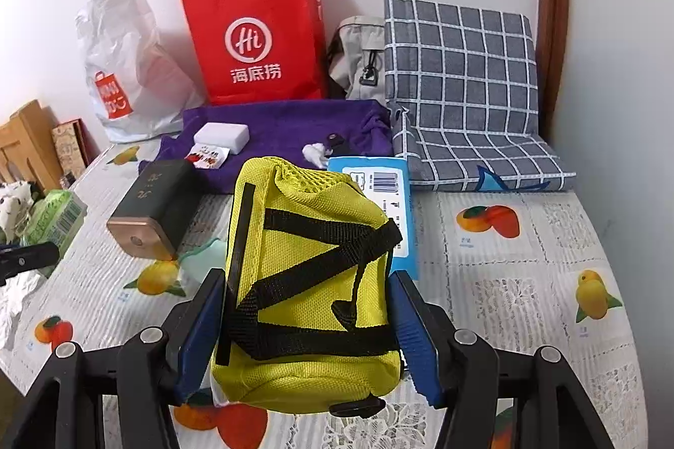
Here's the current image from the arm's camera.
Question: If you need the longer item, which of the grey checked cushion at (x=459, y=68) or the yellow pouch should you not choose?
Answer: The yellow pouch.

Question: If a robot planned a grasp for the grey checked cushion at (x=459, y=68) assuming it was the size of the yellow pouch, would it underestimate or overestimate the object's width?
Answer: Underestimate.

